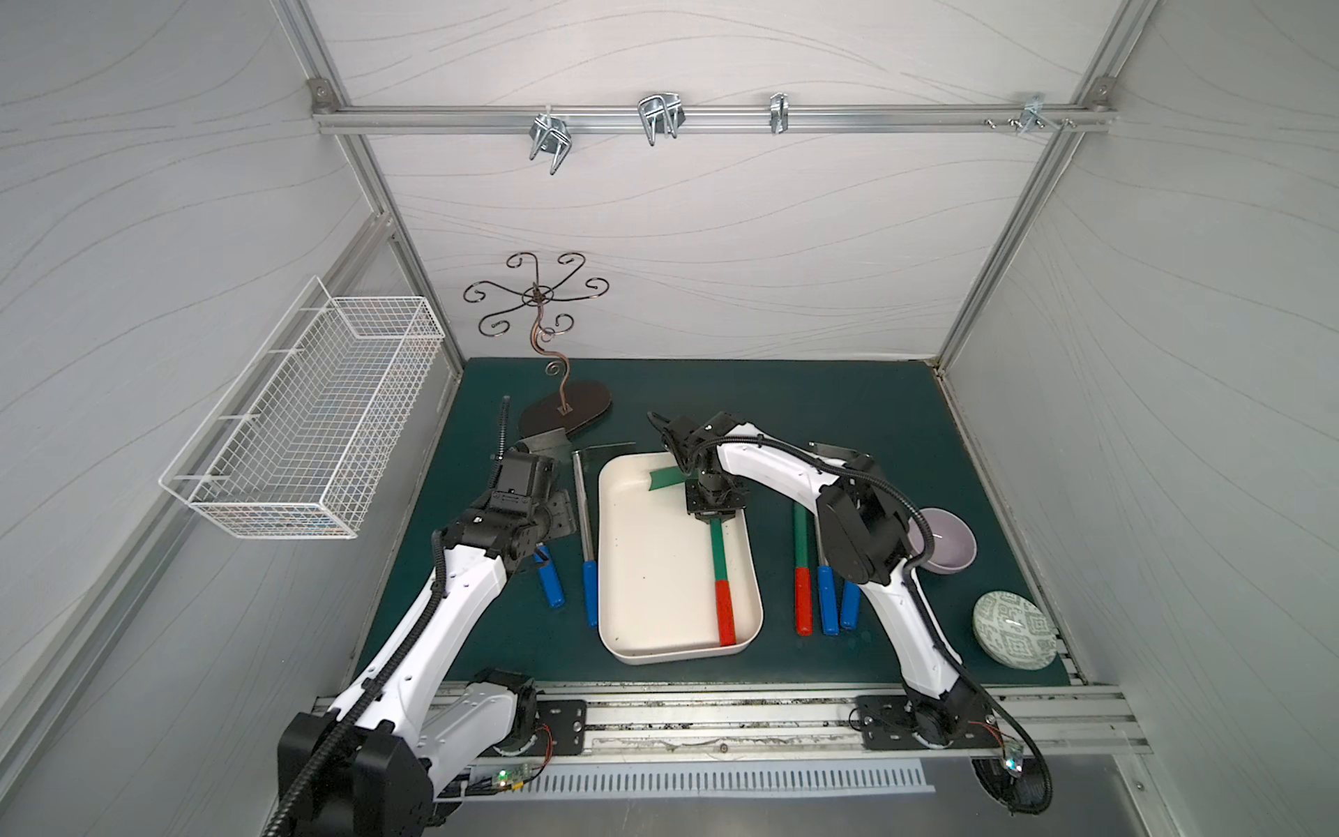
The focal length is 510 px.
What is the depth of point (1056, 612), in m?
0.913
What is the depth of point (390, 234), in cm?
95.6
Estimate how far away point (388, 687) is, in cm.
42.2
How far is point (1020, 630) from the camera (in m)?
0.831
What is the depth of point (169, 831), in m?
0.555
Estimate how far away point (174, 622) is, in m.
0.563
